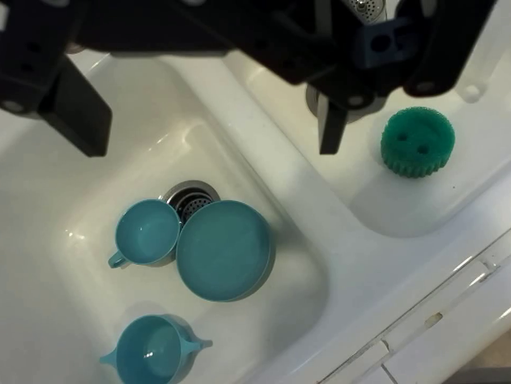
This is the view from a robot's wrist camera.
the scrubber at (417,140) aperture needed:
9.8 cm
